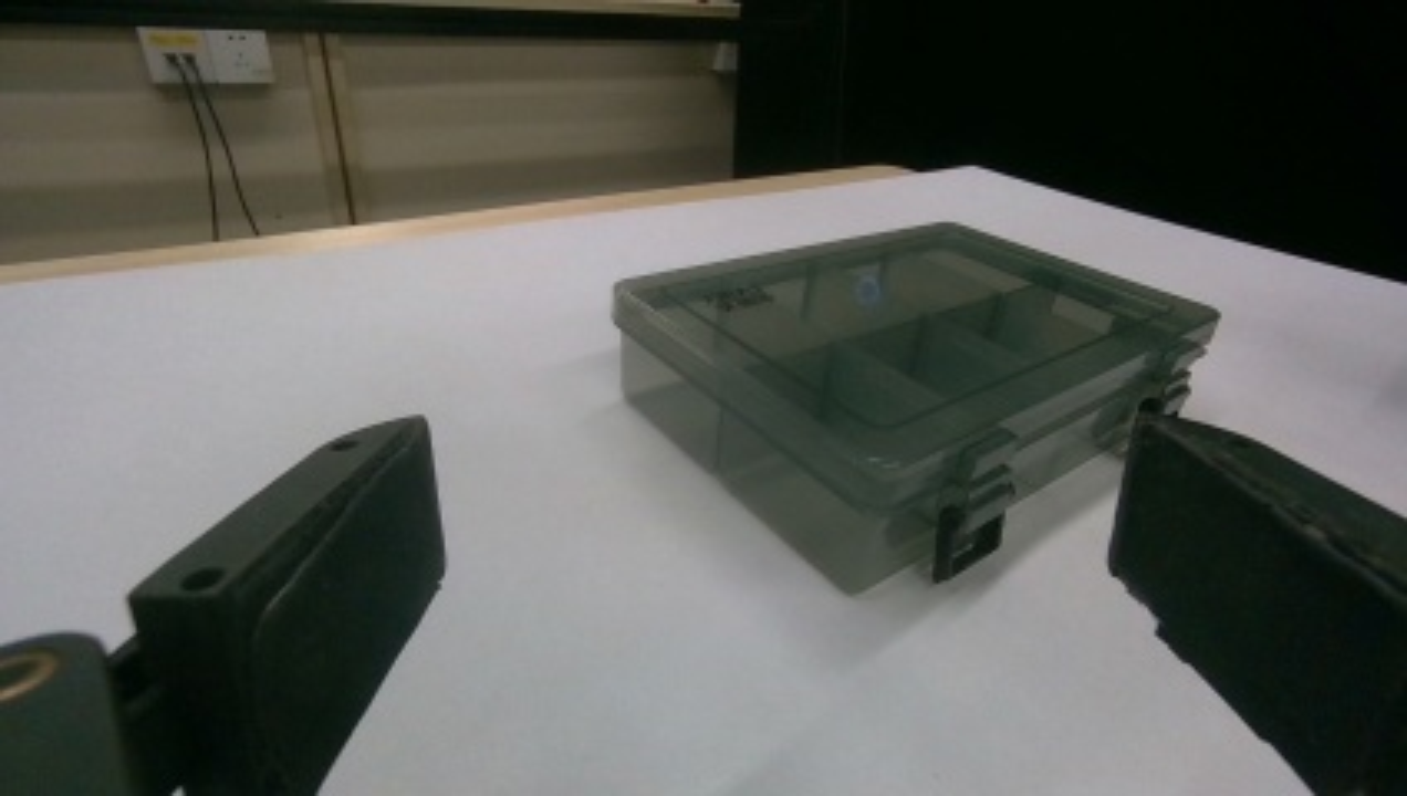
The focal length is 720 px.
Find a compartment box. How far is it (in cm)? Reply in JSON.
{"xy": [887, 373], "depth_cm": 23.0}
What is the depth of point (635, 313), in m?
0.254
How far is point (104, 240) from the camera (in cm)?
117.3
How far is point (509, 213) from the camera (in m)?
0.532
